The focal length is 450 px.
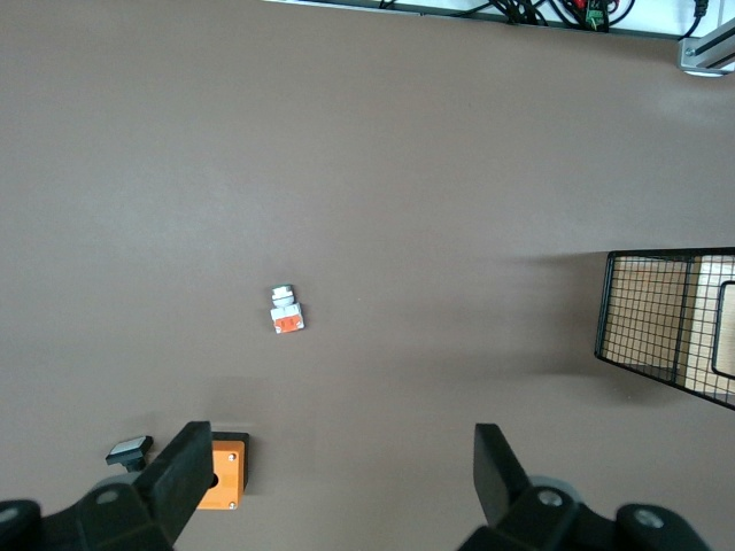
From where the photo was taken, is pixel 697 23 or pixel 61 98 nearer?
pixel 61 98

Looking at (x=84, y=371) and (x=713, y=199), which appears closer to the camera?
(x=84, y=371)

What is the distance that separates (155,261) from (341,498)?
0.426m

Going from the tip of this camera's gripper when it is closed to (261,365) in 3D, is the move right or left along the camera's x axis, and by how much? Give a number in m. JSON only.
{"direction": "left", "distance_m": 0.144}

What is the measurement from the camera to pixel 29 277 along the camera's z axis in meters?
0.598

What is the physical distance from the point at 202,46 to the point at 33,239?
0.347m

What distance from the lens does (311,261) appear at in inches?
24.42

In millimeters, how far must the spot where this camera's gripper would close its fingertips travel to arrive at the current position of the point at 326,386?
477

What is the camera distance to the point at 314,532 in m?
0.639

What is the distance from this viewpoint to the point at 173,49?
59.6 cm

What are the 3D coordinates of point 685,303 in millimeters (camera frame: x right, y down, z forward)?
(357, 26, 502)

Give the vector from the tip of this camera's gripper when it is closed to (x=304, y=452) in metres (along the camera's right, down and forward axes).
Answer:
(-0.084, 0.184, 0.469)

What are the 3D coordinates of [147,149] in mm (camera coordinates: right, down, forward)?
(-303, -177, 600)

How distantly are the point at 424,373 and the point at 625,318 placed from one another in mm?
286

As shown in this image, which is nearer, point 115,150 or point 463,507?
point 115,150

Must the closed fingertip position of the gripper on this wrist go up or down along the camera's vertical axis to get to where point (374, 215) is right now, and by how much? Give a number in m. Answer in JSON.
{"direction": "up", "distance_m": 0.153}

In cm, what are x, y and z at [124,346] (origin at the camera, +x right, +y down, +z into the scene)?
(-34.0, 9.1, 61.1)

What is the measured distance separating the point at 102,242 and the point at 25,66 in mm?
250

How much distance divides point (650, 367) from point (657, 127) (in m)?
0.349

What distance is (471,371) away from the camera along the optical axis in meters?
0.641

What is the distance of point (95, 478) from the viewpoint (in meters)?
0.617

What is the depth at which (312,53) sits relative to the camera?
1.991 feet

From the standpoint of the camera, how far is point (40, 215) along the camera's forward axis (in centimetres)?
59.5

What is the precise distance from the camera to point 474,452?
14.7 cm

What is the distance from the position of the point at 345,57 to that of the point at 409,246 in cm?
27.4
